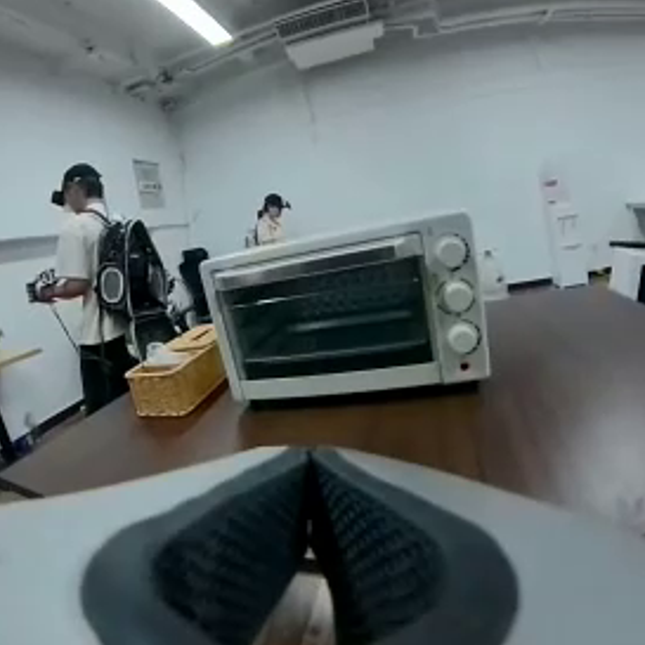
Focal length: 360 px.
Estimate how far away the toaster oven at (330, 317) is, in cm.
56.2
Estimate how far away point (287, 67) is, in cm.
383.3
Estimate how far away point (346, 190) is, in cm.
387.9
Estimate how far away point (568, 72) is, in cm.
302.4
